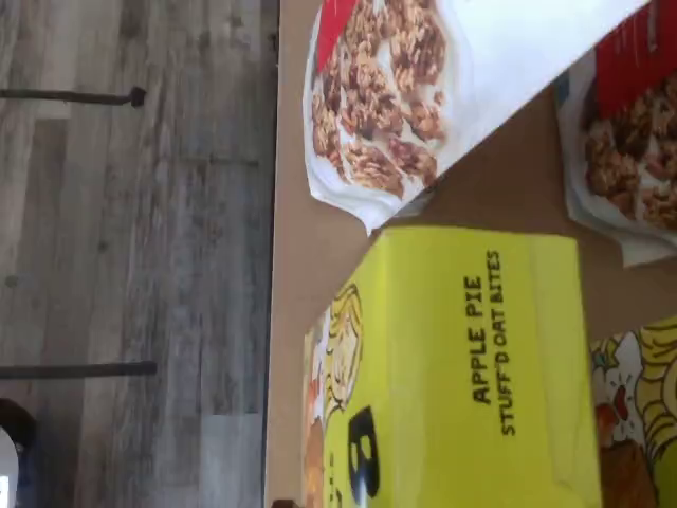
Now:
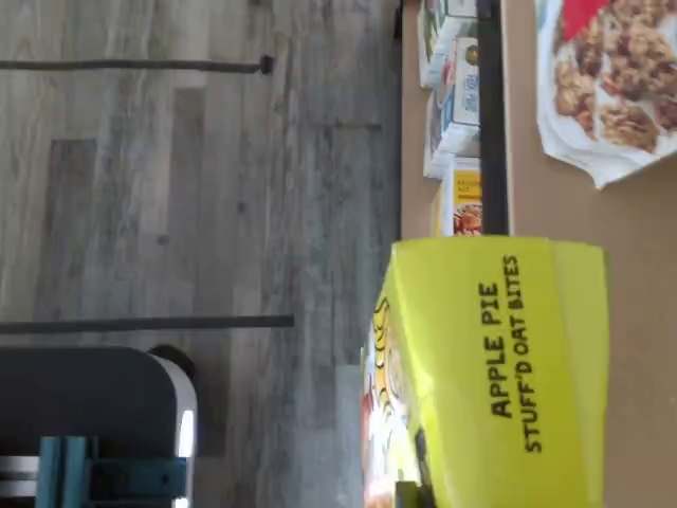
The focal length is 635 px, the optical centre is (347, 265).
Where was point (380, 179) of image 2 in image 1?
[255, 218]
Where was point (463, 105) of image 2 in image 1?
hidden
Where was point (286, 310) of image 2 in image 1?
[147, 357]
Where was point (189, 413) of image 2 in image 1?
[6, 477]
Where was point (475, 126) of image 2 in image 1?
hidden
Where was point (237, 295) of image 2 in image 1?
[93, 342]
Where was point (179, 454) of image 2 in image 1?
out of view
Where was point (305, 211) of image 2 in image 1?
[173, 250]
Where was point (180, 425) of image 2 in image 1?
out of view
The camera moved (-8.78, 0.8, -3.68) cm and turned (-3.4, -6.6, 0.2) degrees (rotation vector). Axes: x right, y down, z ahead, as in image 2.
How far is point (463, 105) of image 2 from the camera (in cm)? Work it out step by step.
Match in image 1: hidden, so can't triangulate
Depth by eye: about 83.3 cm
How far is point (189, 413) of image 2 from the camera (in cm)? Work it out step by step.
Match in image 1: (6, 477)
Lens distortion: small
Without the rotation = (6, 477) rotated by (3.4, 6.6, -0.2) degrees = (101, 427)
Shift in x = 101 - 189 = -88 px
Pixels from centre = 101 - 347 = -246 px
Depth = (focal length * move right - pixels from centre * move ahead) / shift = (635 * (-8.78) - (-246) * (-3.68)) / (-88) = (-5575.3 - 905.28) / (-88) = -6480.58 / (-88) = 73.6 cm
